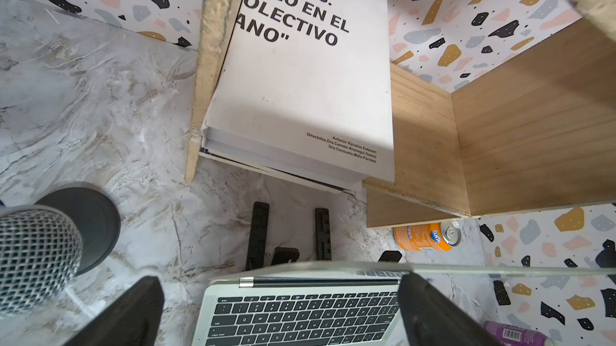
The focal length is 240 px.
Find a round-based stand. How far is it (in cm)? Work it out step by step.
Pixel: (85, 205)
Endpoints: (66, 188), (105, 257)
Apparent size = √((105 - 66)² + (257 - 188)²) = 79 px
Physical size ≈ 10.7 cm
Distance from the camera = focal length · physical size / apparent size = 240 · 10.7 / 79 = 32.5 cm
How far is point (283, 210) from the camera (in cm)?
45.4
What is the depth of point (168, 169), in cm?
40.6
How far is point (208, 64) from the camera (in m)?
0.15
